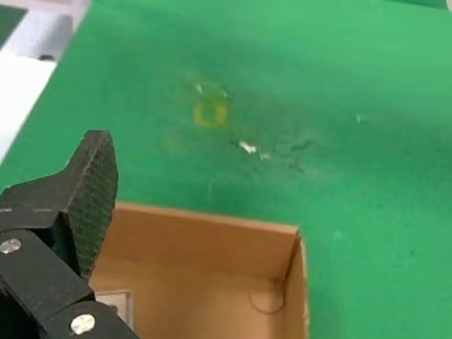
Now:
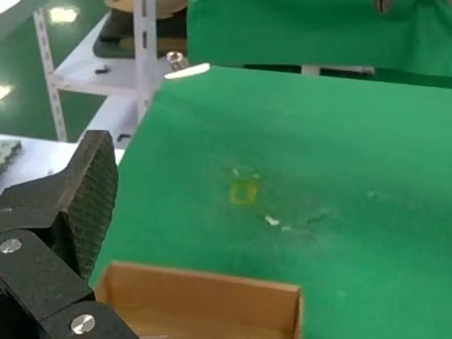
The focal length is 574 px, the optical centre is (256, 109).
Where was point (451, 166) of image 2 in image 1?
[444, 90]
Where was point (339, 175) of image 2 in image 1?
[322, 96]
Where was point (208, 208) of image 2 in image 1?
[168, 130]
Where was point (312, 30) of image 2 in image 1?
out of view
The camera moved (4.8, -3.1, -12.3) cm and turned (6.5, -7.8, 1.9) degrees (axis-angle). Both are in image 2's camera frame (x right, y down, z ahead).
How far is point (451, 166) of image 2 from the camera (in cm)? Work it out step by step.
In image 1: (444, 90)
Lens distortion: small
With the camera's turn undone = (444, 90) rotated by (-6.5, 7.8, -1.9) degrees = (536, 148)
Disparity in x = 536 - 451 = 85 px
Pixels from centre = 536 - 256 = 280 px
Depth = (focal length * move right - pixels from centre * move ahead) / disparity = (574 * 4.8 - 280 * (-12.3)) / 85 = (2755.2 - (-3444)) / 85 = 6199.2 / 85 = 72.9 cm
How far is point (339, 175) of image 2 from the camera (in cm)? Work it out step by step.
In image 1: (322, 96)
Lens distortion: small
With the camera's turn undone = (322, 96) rotated by (-6.5, 7.8, -1.9) degrees = (404, 158)
Disparity in x = 404 - 339 = 65 px
Pixels from centre = 404 - 256 = 148 px
Depth = (focal length * move right - pixels from centre * move ahead) / disparity = (574 * 4.8 - 148 * (-12.3)) / 65 = (2755.2 - (-1820.4)) / 65 = 4575.6 / 65 = 70.4 cm
